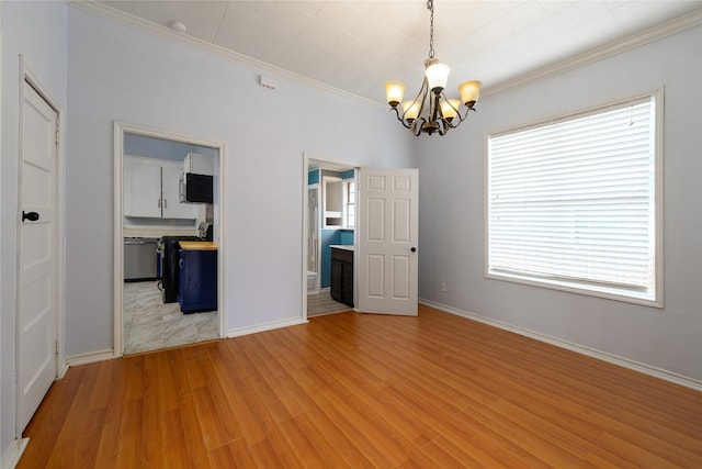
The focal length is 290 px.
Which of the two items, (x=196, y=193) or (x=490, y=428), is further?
(x=196, y=193)

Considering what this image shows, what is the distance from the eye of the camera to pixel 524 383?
7.60ft

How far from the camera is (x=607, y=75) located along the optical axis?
9.12ft

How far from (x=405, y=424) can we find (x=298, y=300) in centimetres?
214

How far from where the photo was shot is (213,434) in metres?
1.70

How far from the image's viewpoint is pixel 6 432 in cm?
143

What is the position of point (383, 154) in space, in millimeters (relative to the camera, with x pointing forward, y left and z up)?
(4441, -499, 1235)

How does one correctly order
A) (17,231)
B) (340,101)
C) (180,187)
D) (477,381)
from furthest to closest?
1. (180,187)
2. (340,101)
3. (477,381)
4. (17,231)

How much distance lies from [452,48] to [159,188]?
625 centimetres

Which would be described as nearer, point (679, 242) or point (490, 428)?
point (490, 428)

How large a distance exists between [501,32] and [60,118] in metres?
3.81

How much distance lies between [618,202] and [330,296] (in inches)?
158

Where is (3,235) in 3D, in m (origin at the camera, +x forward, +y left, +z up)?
(1.42, 1.72, -0.01)

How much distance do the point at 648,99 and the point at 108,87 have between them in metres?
4.81

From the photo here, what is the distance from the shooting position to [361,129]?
417 centimetres

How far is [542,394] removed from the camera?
2170 mm

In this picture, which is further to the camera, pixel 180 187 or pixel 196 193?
pixel 180 187

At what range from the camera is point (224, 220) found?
122 inches

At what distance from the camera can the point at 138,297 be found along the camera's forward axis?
15.8 feet

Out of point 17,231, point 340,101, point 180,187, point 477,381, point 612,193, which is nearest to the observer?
point 17,231

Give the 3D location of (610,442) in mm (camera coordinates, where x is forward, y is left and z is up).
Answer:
(1692, -1525, -1219)

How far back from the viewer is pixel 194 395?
208 cm

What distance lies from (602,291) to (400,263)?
7.19 feet
